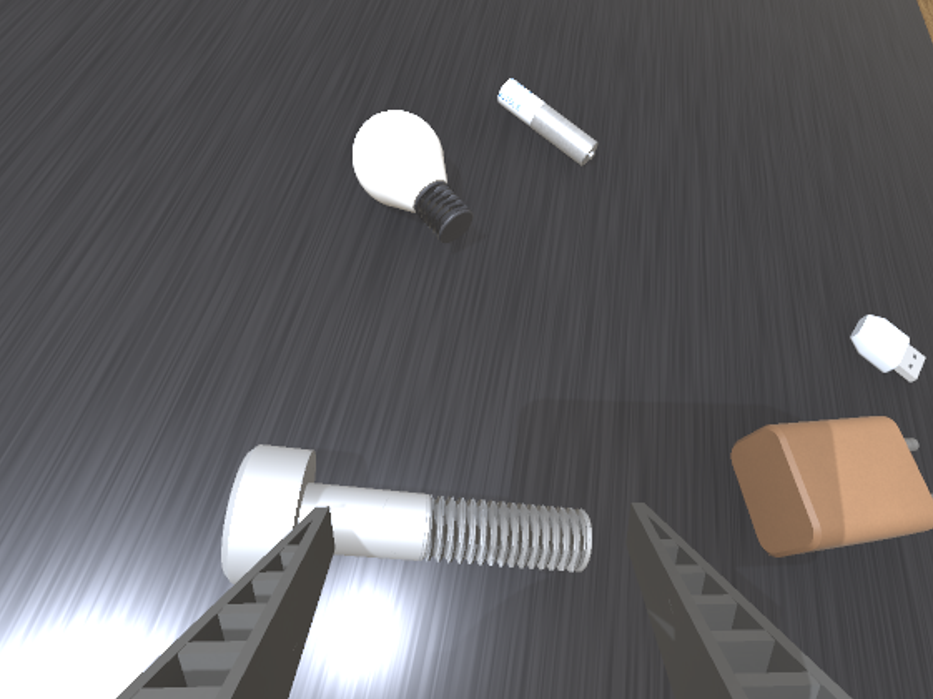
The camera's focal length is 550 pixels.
The lateral move that lines the hand up with the charger @ (832, 485) is 9.8 centimetres to the right.
Straight-line range from the fingertips to the bolt: 2.1 centimetres.
Looking down the gripper's axis, the fingertips are behind the plug @ (887, 347) by 9.8 centimetres.
